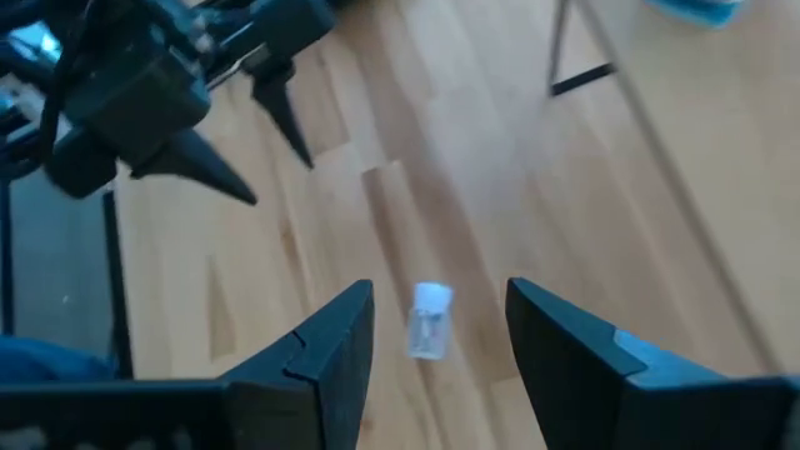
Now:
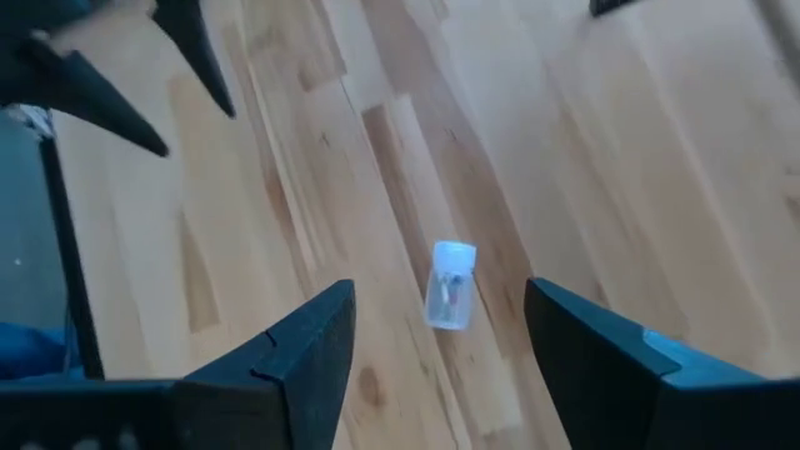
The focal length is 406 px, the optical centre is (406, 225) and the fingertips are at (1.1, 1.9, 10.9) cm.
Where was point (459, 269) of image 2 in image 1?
[437, 307]
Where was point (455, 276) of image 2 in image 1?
[435, 314]
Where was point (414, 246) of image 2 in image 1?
[401, 288]
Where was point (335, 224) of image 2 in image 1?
[336, 268]
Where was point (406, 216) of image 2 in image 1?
[395, 262]
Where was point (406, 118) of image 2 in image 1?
[398, 179]
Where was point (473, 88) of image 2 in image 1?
[453, 154]
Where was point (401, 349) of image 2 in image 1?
[387, 379]
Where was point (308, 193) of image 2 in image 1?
[314, 239]
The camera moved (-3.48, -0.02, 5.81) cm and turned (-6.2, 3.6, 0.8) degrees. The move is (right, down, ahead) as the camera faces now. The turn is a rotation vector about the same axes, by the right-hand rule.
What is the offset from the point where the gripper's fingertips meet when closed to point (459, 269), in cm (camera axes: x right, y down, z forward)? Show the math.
In image 1: (437, 307)
Lens distortion: small
Corrected for the turn = (437, 307) rotated by (6.2, -3.6, -0.8) degrees = (412, 262)
Parallax in x = 412 - 459 = -47 px
Pixels from centre = 412 - 406 = 6 px
Depth = (focal length × move right - pixels from centre × move ahead) / parallax = (406 × (-3.48) - 6 × 5.81) / (-47) = (-1412.88 - 34.86) / (-47) = -1447.74 / (-47) = 30.8 cm
Right of the camera = (x - centre x) × depth / focal length = (459 - 406) × 30.8 / 406 = 4.0 cm
Down from the camera = (y - centre y) × depth / focal length = (269 - 225) × 30.8 / 406 = 3.3 cm
Offset = (right, down, depth) - fingertips = (4.0, 3.3, 30.8) - (1.1, 1.9, 10.9) = (2.9, 1.4, 19.9) cm
Between the fingers? no
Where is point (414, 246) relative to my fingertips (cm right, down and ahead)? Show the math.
In image 1: (401, 288)
Lens distortion: small
Corrected for the turn = (401, 288) rotated by (6.2, -3.6, -0.8) degrees = (376, 244)
Parallax in x = 376 - 414 = -38 px
Pixels from centre = 376 - 406 = -30 px
Depth = (focal length × move right - pixels from centre × move ahead) / parallax = (406 × (-3.48) - (-30) × 5.81) / (-38) = (-1412.88 - (-174.3)) / (-38) = -1238.58 / (-38) = 32.6 cm
Right of the camera = (x - centre x) × depth / focal length = (414 - 406) × 32.6 / 406 = 0.6 cm
Down from the camera = (y - centre y) × depth / focal length = (246 - 225) × 32.6 / 406 = 1.7 cm
Offset = (right, down, depth) - fingertips = (0.6, 1.7, 32.6) - (1.1, 1.9, 10.9) = (-0.5, -0.2, 21.7) cm
Between the fingers? no
